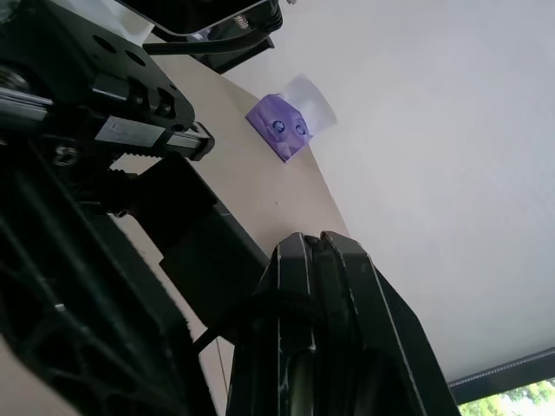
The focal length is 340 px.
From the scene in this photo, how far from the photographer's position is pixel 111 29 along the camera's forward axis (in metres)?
0.103

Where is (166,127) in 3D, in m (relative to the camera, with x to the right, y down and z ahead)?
(-0.033, -0.024, 0.102)

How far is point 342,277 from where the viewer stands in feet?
0.226

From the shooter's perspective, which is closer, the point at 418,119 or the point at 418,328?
the point at 418,328

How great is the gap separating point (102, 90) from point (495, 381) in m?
0.908

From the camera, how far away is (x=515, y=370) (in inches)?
27.48

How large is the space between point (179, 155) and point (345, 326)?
0.260 ft

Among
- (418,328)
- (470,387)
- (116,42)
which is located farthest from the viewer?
(470,387)

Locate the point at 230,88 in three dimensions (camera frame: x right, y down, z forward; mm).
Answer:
(-91, -241, 680)

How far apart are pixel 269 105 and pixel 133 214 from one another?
22.01 inches

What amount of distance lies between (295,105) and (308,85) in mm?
44

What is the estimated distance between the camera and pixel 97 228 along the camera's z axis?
66 mm

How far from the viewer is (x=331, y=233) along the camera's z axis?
0.087 metres

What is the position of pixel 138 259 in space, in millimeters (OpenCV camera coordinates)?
(-28, 11, 70)

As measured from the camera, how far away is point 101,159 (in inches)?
3.56

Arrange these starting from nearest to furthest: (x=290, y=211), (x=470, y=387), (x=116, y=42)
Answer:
(x=116, y=42), (x=290, y=211), (x=470, y=387)

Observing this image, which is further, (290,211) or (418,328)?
(290,211)

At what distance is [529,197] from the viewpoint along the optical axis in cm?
69.9

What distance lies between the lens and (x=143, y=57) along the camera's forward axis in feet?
0.350

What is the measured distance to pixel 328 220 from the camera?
0.661 m

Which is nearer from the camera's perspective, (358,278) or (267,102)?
(358,278)

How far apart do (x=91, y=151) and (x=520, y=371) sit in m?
0.893
